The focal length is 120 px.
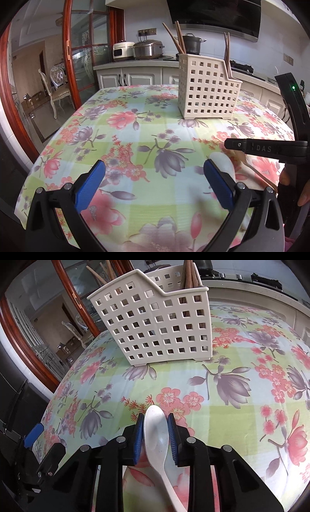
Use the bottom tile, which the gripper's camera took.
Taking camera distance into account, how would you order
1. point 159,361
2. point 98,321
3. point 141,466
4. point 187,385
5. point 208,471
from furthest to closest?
point 98,321 > point 159,361 > point 187,385 > point 141,466 > point 208,471

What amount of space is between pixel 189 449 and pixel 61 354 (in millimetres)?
5860

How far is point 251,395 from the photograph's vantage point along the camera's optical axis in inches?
4.41

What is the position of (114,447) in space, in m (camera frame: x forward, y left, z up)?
(0.071, 0.028, -0.040)

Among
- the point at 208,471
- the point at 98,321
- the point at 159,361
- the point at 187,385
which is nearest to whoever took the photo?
the point at 208,471

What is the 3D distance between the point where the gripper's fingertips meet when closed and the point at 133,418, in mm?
37

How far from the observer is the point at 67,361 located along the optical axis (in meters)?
3.485

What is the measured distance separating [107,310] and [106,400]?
0.467 feet

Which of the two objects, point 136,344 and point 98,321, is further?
point 98,321

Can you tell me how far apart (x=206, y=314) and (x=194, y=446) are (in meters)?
0.135

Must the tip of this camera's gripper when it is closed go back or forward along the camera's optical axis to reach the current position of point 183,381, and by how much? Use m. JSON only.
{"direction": "forward", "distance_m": 0.032}

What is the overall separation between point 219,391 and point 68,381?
40.3 centimetres

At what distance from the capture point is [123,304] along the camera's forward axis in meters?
0.121

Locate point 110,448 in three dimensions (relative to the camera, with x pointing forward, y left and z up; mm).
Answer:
(69, 30, -41)

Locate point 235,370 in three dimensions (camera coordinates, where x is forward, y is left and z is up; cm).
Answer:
(14.2, -11.3, 2.5)

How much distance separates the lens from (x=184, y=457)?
6.8 centimetres

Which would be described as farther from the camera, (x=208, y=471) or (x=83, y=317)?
(x=83, y=317)

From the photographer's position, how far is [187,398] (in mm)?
143

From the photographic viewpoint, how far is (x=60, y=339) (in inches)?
153.01

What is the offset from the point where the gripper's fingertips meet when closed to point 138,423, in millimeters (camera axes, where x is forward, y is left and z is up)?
(-25, 17, 5)

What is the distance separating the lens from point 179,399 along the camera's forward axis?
146mm

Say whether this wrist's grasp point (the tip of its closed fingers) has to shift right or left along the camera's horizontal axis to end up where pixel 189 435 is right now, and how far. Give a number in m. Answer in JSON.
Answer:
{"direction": "right", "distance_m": 0.025}

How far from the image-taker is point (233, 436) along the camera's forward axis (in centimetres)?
9.6

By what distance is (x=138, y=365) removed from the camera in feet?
0.704

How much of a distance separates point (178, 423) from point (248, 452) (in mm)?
87

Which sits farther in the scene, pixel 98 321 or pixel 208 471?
pixel 98 321

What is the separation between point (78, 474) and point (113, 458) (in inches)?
1.01
